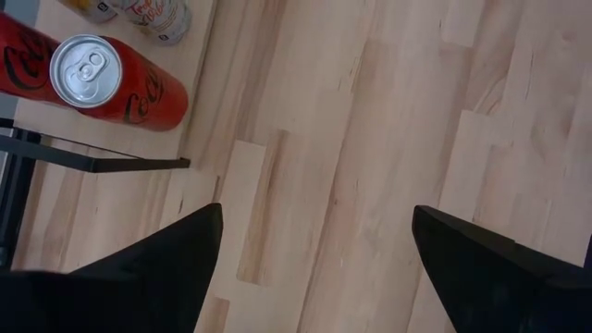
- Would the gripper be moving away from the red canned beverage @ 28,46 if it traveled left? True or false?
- false
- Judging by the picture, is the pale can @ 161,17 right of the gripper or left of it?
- left
